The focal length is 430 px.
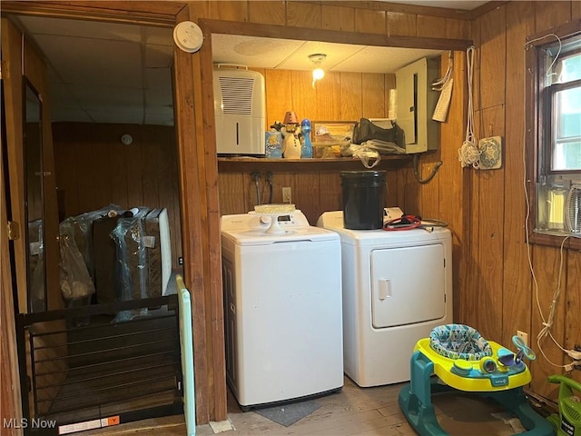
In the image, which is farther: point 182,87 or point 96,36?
point 96,36

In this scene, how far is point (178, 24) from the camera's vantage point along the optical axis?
2029 millimetres

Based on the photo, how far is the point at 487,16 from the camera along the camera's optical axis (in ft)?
7.97

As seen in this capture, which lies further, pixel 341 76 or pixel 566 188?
pixel 341 76

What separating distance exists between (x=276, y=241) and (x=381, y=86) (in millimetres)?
1685

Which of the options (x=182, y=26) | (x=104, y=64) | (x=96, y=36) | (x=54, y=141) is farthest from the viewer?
(x=54, y=141)

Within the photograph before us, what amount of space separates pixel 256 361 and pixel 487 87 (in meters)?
2.00

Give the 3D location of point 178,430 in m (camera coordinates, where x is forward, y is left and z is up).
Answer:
(2.17, 0.57, -1.07)

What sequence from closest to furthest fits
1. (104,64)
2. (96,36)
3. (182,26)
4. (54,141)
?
(182,26), (96,36), (104,64), (54,141)

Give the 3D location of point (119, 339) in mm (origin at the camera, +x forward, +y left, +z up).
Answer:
(3424, 1361, -964)

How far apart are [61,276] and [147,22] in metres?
2.19

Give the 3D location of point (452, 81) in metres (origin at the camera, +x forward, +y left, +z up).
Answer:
(2.66, -1.00, 0.84)

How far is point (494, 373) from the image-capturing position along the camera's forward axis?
1.93 metres

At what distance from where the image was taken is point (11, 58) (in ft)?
6.99

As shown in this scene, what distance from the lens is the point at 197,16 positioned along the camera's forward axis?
6.84 ft

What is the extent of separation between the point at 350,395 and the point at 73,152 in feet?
15.9

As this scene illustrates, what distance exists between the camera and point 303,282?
2.35m

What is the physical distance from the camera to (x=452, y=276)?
276 cm

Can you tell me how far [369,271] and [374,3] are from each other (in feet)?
4.85

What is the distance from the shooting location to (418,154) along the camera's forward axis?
9.97 ft

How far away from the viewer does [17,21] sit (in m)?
2.15

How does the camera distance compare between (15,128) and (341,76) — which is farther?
(341,76)

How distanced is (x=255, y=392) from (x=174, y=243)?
12.2ft
